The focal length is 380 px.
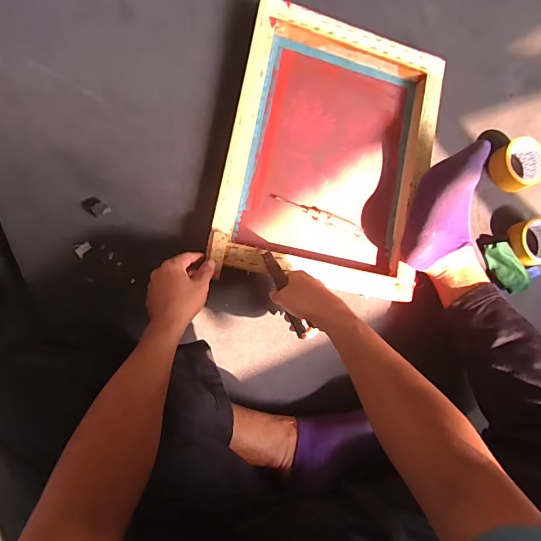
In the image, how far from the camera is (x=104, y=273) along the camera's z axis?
0.621 m

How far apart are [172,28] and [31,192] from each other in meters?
0.364

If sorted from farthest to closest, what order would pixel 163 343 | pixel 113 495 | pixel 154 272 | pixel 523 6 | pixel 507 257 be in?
pixel 523 6, pixel 507 257, pixel 154 272, pixel 163 343, pixel 113 495

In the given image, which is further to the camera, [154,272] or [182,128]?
[182,128]

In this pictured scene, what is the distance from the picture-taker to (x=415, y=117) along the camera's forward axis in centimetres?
73.0

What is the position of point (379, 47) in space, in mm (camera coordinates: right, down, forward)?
(196, -398, 705)

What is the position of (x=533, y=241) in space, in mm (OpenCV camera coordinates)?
(520, -57, 760)

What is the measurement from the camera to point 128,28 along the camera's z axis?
2.212 ft

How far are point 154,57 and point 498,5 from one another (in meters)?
0.691

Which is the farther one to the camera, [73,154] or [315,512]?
[73,154]

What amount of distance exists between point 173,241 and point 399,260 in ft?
1.285

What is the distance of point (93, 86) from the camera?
65.6cm

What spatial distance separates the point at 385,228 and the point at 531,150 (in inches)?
12.80

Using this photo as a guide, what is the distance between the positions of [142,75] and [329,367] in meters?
0.589

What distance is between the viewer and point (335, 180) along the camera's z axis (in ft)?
2.340

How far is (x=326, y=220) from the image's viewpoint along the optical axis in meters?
0.686

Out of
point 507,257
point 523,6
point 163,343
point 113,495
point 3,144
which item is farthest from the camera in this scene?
point 523,6

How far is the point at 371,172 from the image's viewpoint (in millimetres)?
720

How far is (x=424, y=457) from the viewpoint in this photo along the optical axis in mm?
380

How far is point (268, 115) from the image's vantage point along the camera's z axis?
2.286ft

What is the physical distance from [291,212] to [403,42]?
38.9cm

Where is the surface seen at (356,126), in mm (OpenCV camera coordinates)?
(159, -265, 723)

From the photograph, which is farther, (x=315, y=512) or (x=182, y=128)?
(x=182, y=128)
